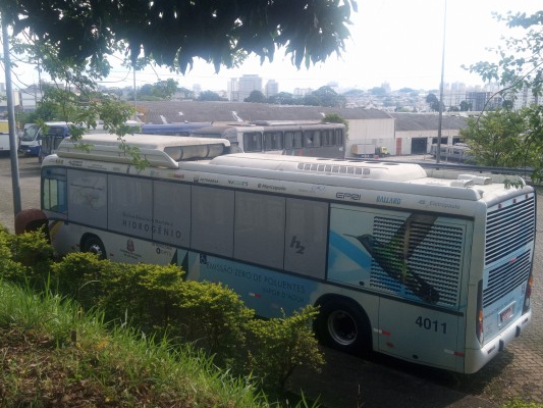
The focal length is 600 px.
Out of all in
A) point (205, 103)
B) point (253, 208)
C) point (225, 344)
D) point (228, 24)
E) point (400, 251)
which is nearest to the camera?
point (228, 24)

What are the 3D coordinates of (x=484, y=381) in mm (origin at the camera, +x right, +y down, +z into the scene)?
(2751, 2297, 7692)

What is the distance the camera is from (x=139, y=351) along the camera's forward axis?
5143mm

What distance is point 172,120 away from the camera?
138ft

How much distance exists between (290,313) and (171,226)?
292 cm

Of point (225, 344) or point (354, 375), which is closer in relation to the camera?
point (225, 344)

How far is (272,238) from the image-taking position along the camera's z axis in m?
8.96

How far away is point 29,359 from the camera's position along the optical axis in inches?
193

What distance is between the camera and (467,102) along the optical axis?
3337 cm

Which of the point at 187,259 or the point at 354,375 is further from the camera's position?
the point at 187,259

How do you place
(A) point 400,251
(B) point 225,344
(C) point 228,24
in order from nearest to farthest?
(C) point 228,24 → (B) point 225,344 → (A) point 400,251

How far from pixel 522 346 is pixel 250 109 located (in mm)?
43637

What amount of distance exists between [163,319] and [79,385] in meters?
2.33

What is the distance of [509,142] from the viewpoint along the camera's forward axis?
675 centimetres

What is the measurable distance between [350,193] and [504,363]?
318cm

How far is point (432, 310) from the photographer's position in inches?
286

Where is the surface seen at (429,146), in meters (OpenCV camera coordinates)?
(12.87, -4.69, 48.68)

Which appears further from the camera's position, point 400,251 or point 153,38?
point 400,251

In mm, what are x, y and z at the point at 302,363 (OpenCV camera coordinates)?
(303, 1581, 5895)

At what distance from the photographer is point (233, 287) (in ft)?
31.1

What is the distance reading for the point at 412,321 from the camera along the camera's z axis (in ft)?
24.4

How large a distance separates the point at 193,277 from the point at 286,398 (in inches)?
152

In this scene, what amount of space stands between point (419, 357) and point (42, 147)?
31.1 meters
